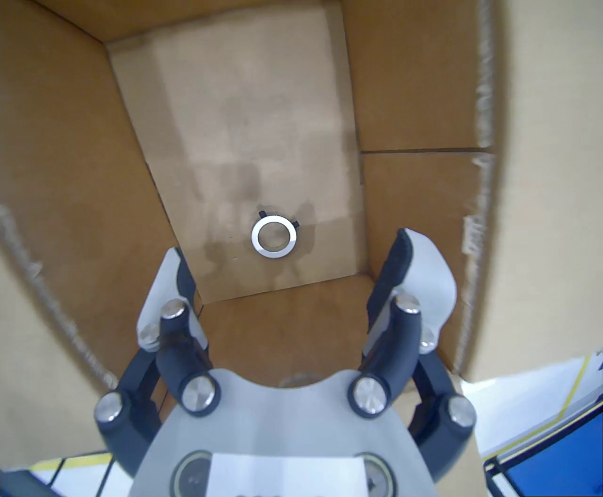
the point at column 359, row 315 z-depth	0.22 m
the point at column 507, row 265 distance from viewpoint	0.11 m
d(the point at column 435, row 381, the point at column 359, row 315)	0.15 m
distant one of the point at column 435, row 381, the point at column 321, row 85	The point at column 321, row 85
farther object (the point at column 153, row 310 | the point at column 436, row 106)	The point at column 436, row 106
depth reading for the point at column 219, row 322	0.25 m
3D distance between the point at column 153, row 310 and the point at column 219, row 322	0.18 m
